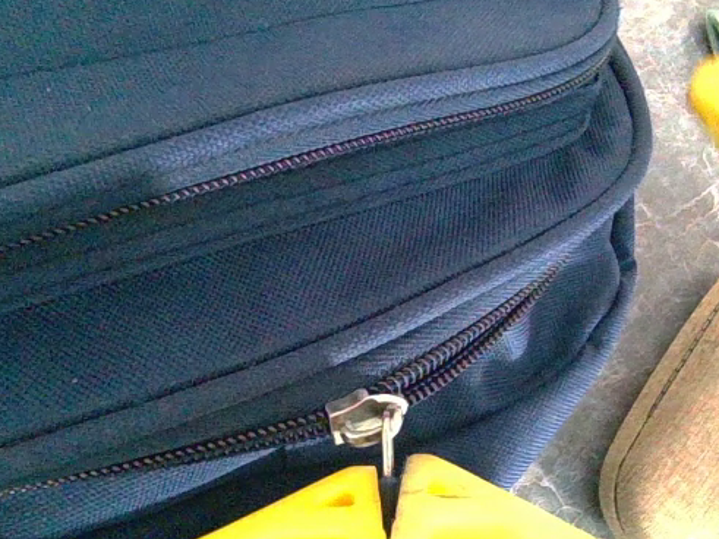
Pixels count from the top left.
[request] depth check: the spot at pixel (665, 372) vs the spot at pixel (284, 503), which is farther
[reply] The spot at pixel (665, 372)
[request] What depth does the camera see the spot at pixel (669, 5) at?
[reply] 12.8 in
[request] farther from camera: the spot at pixel (374, 497) than the spot at pixel (677, 350)? Return a boolean.
[reply] False
[request] Which has the larger depth value, the spot at pixel (637, 402) or the spot at pixel (459, 489)?
[reply] The spot at pixel (637, 402)
[request] What's the 3D distance the spot at pixel (669, 5) to the spot at pixel (459, 489)?
[reply] 13.8 in
[request] So how far is the spot at pixel (665, 372) from the spot at pixel (284, 503)?
[reply] 8.2 in
